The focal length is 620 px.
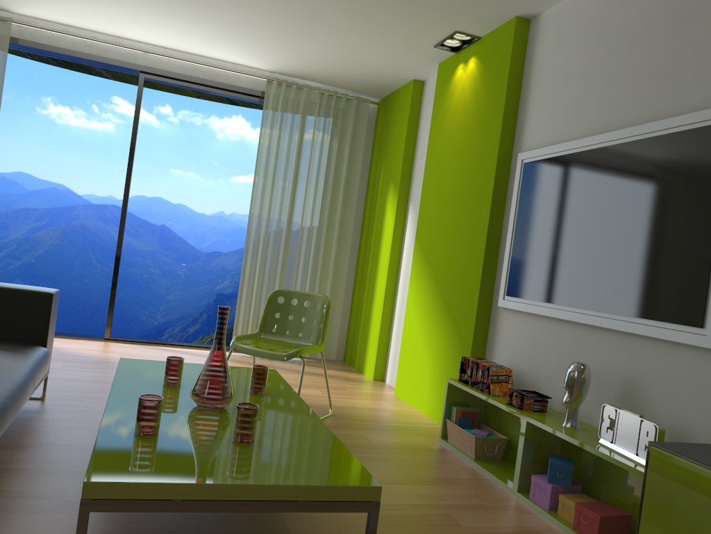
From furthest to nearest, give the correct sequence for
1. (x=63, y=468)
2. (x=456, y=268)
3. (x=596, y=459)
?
(x=456, y=268) → (x=596, y=459) → (x=63, y=468)

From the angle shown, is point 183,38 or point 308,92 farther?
point 308,92

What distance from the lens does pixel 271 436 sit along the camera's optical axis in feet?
7.01

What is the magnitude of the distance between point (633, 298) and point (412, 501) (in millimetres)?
1303

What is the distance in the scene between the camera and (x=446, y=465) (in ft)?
10.6

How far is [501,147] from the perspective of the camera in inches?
150

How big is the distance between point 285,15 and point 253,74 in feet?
4.66

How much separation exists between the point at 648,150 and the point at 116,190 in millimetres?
10226

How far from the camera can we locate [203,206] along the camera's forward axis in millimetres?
11694

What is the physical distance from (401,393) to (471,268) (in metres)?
1.30

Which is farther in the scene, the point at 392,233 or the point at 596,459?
the point at 392,233

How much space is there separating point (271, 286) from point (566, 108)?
10.8 feet

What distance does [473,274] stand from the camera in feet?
12.8

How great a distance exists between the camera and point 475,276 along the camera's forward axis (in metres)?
3.88

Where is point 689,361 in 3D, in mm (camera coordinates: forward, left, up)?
(2416, -1309, -369)

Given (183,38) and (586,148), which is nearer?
(586,148)

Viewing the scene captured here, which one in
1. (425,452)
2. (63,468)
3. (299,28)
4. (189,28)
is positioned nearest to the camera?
(63,468)

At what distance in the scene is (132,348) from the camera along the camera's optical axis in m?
5.33

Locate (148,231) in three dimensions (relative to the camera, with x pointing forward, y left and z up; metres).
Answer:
(11.44, 3.84, 0.66)

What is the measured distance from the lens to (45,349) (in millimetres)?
3146

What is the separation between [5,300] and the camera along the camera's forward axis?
3.16 m

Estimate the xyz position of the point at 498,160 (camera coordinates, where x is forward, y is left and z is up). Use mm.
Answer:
(3820, -890, 657)

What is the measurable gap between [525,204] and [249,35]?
2.62 meters
